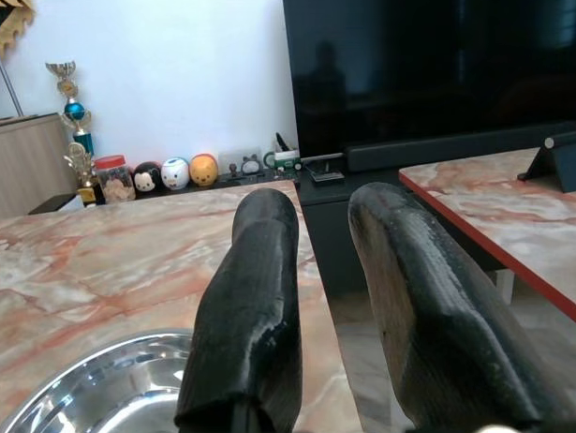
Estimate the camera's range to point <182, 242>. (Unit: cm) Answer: Depth: 54.5 centimetres.
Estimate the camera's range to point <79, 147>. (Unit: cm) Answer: Depth: 128.2 centimetres.
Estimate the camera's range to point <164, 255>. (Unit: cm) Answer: Depth: 51.2 centimetres.
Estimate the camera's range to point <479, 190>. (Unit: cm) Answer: Depth: 57.9 centimetres.
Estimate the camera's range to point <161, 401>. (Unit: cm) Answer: Depth: 26.7 centimetres.
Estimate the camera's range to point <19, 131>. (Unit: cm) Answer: Depth: 110.6 centimetres.
